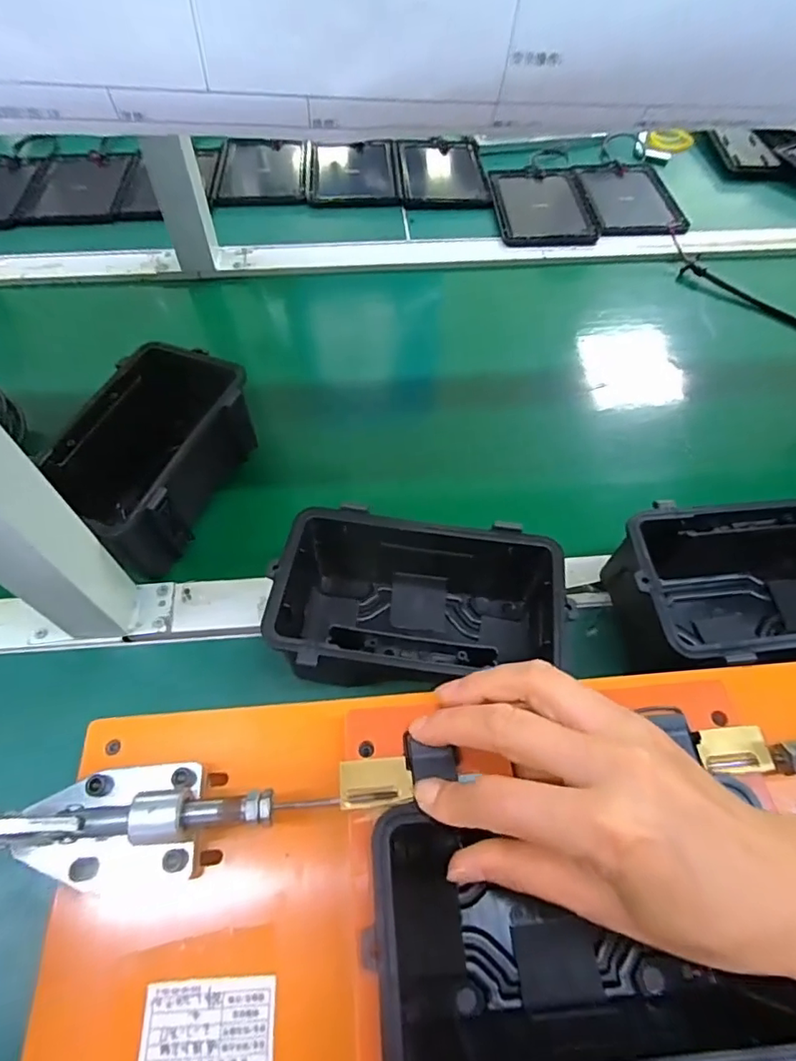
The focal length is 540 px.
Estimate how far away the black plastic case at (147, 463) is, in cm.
42.7
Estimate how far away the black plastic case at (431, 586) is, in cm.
36.3
